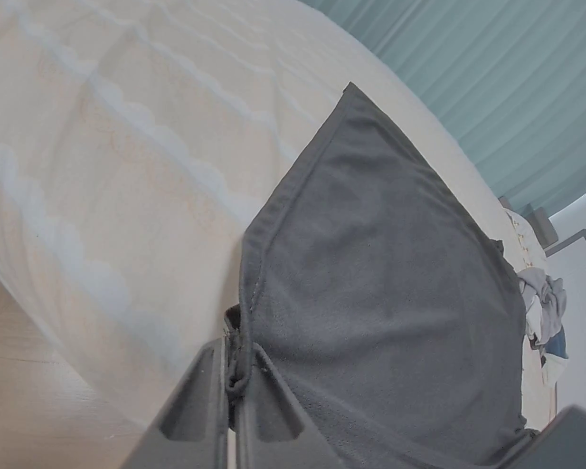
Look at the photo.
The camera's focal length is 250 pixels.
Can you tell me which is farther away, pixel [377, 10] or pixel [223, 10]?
pixel [377, 10]
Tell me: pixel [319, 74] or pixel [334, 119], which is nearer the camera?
pixel [334, 119]
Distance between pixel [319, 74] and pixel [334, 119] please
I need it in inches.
5.1 inches
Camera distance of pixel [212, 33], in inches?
8.2 inches
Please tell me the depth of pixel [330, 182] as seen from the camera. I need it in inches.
7.4 inches
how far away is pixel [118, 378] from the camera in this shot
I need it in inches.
3.3 inches
